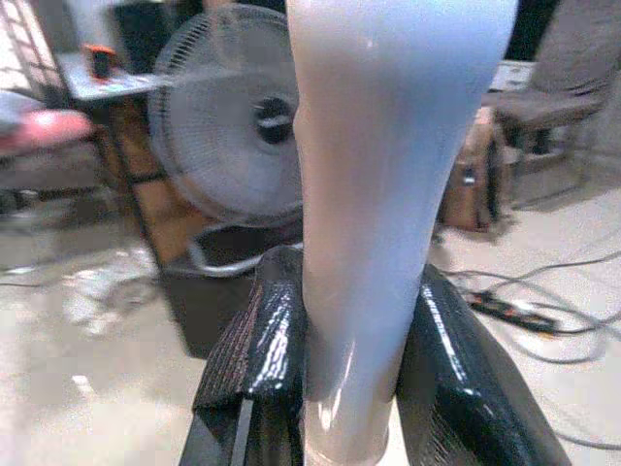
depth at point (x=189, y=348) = 102.7 centimeters
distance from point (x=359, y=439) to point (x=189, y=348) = 102.8 centimeters
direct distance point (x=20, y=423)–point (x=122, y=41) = 95.4 centimeters
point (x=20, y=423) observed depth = 91.6 centimeters
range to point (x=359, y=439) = 8.8 centimeters
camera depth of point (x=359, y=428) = 8.5 centimeters
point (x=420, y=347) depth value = 6.9 centimeters
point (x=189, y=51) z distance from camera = 70.9 centimeters
